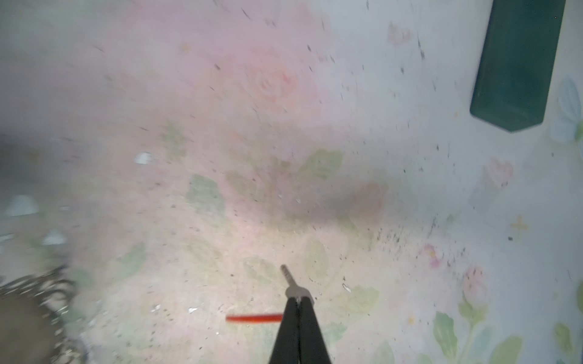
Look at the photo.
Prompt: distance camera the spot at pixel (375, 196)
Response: 8.7 inches

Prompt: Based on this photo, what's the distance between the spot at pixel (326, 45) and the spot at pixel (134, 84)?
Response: 7.5 inches

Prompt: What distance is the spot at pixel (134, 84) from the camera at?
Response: 7.4 inches

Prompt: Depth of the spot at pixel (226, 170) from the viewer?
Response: 7.8 inches

